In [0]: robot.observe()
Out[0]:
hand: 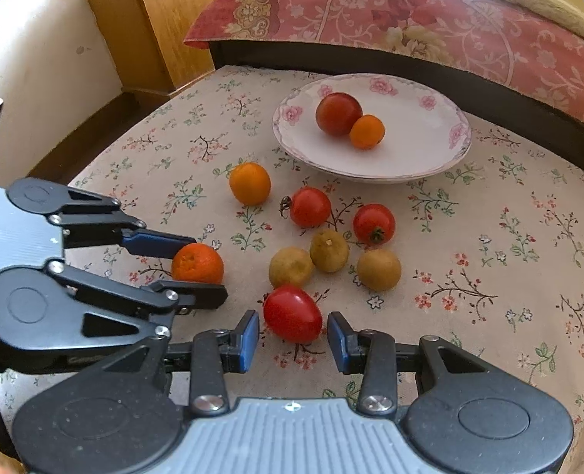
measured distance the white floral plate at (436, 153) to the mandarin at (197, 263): 20.9 centimetres.
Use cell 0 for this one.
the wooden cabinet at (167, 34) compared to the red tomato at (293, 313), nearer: The red tomato.
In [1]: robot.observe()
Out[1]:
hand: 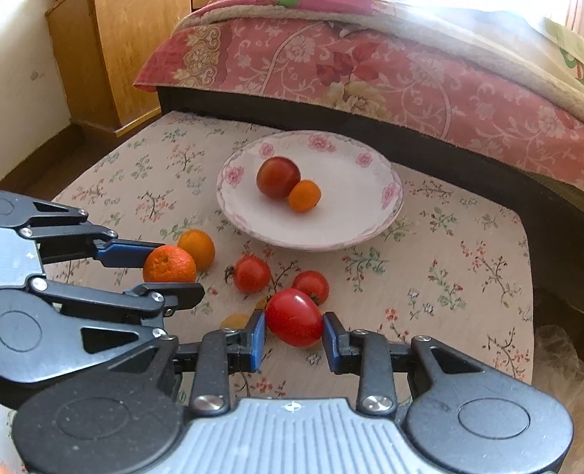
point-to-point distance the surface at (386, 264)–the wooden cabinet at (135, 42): 87.6 centimetres.
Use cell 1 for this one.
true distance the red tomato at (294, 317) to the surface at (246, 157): 22.1 centimetres.
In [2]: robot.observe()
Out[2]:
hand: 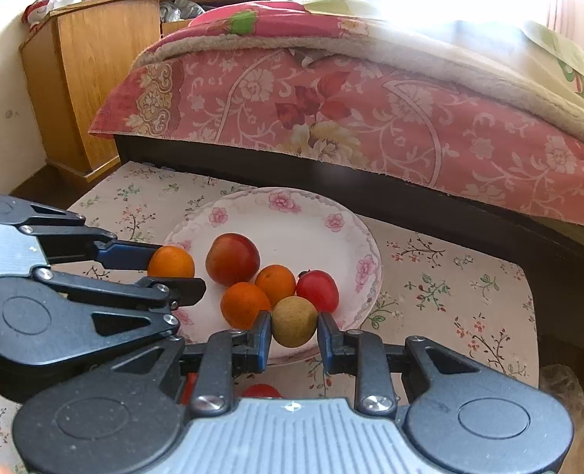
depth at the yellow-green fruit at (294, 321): 13.3 centimetres.
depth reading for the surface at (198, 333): 18.4 centimetres.
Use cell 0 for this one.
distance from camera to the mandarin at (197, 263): 17.0 centimetres.
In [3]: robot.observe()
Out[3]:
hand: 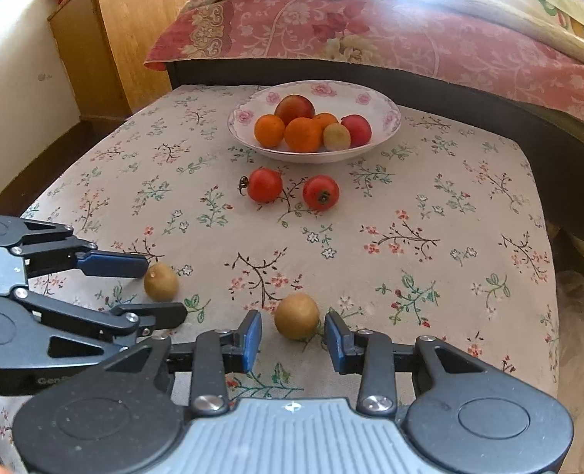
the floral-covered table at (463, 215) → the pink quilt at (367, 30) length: 27.1 centimetres.
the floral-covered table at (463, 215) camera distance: 21.1 centimetres.
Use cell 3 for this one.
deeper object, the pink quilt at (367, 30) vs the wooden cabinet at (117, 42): The wooden cabinet.
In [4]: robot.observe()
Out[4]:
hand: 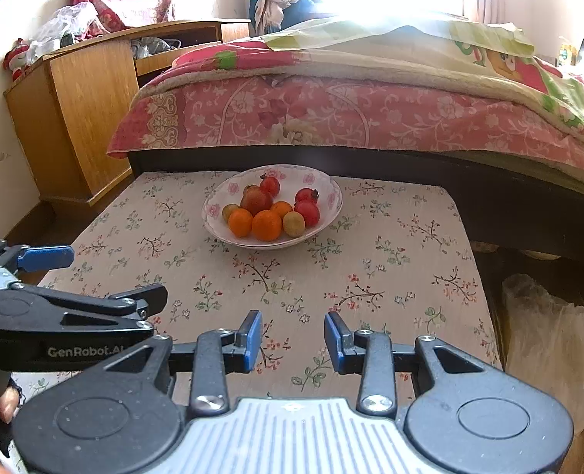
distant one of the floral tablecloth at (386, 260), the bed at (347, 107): The bed.
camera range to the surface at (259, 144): 45.1 centimetres.
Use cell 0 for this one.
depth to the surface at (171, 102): 38.3 centimetres.
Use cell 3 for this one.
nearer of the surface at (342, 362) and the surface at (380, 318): The surface at (342, 362).
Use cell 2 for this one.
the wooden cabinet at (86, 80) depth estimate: 53.3 centimetres.
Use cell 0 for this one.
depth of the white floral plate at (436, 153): 21.8 centimetres.
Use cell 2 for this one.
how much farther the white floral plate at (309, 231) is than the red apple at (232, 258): 5.9 centimetres.
